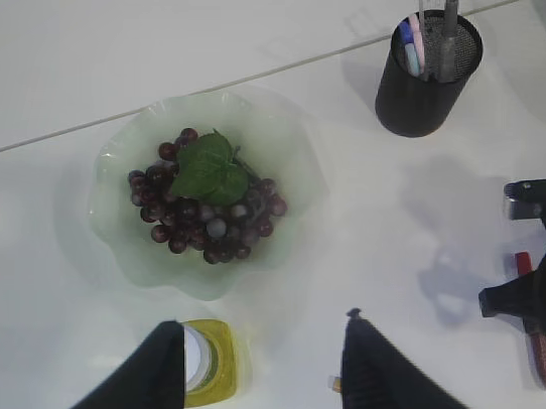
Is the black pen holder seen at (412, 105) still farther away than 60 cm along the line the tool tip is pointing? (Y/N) N
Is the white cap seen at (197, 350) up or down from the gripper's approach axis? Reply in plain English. To aim directly at the white cap seen at (197, 350), the end effector must shift, in its own frame, down.
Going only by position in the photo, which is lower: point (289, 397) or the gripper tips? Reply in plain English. Point (289, 397) is lower in the photo.
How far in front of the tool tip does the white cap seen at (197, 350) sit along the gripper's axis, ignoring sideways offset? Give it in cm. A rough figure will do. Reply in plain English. The gripper's remaining advance to be level with the white cap seen at (197, 350) is 15 cm.
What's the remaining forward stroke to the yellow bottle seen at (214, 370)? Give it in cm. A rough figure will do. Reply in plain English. The yellow bottle seen at (214, 370) lies ahead of the gripper tips, along the gripper axis, by 17 cm.
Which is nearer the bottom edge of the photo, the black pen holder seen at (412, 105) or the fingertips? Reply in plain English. The fingertips are nearer the bottom of the photo than the black pen holder seen at (412, 105).
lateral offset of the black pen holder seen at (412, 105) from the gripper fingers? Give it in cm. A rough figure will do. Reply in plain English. The lateral offset of the black pen holder seen at (412, 105) from the gripper fingertips is 15 cm right.
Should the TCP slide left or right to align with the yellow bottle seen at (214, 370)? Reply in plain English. Relative to my fingers, the yellow bottle seen at (214, 370) is on my left.
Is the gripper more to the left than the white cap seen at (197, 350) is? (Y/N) N
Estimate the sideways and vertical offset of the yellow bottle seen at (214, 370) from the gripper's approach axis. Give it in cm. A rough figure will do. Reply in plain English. The sideways and vertical offset from the gripper's axis to the yellow bottle seen at (214, 370) is 3 cm left and 13 cm down.
